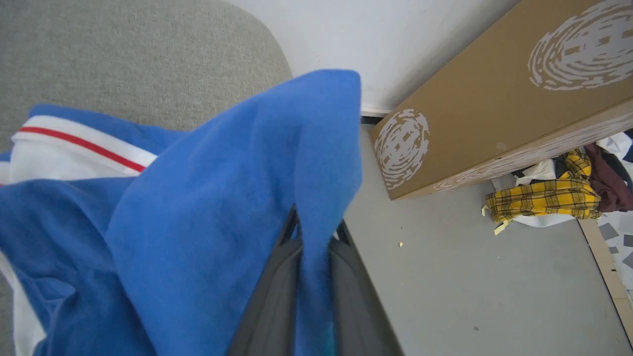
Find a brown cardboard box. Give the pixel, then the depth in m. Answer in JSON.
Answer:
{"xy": [494, 99], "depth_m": 0.493}

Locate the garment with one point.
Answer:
[223,208]

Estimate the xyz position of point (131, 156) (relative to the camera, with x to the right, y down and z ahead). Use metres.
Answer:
(-0.116, -0.012, 0.152)

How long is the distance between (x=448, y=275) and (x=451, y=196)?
27.2 centimetres

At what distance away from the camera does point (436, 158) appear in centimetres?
60.6

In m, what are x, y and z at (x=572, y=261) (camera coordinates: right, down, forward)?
(1.160, 0.383, 1.037)

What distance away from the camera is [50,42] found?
17.5 centimetres

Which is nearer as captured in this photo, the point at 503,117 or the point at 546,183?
the point at 503,117

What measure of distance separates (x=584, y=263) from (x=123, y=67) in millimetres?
1748

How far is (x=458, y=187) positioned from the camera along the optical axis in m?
0.842

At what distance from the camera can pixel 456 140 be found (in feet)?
1.844

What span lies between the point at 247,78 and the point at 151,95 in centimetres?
9.4

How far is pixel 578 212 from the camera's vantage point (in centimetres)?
74.1

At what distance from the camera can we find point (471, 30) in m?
0.551

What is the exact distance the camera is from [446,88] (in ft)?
1.889

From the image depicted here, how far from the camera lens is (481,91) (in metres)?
0.512

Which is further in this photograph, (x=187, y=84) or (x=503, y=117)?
(x=503, y=117)

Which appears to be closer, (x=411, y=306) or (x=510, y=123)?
(x=510, y=123)

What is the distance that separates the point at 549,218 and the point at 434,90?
32.31 inches
